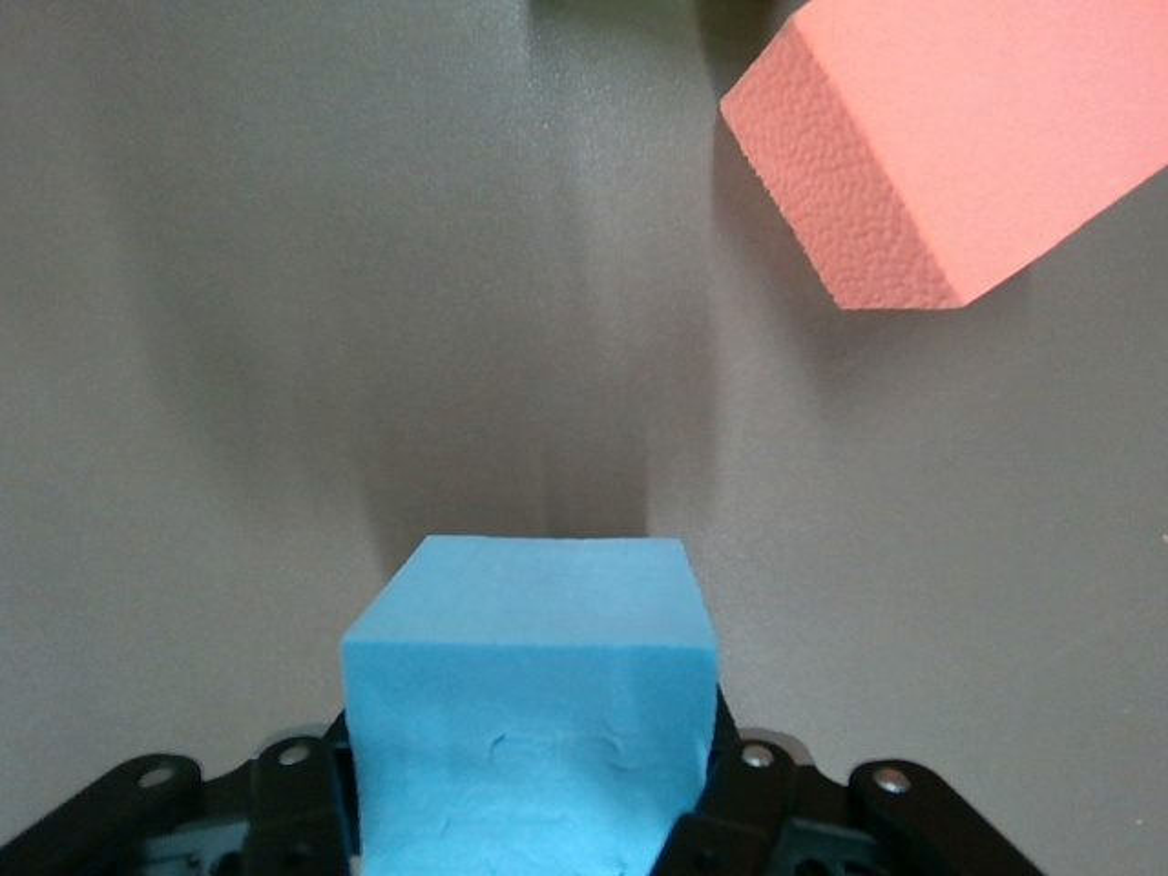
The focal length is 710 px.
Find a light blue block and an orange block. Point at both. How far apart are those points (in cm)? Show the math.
Light blue block: pixel (533, 676), depth ~ 10.9 cm
Orange block: pixel (931, 141), depth ~ 12.2 cm
Difference in the image plane ~ 11.2 cm
Depth difference = 12.2 - 10.9 = 1.3 cm
Straight-line distance = sqrt(difference in the image plane**2 + depth difference**2) = sqrt(11.2**2 + 1.3**2) = 11.3 cm
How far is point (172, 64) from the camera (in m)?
0.168
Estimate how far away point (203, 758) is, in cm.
20.1
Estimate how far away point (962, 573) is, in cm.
20.0
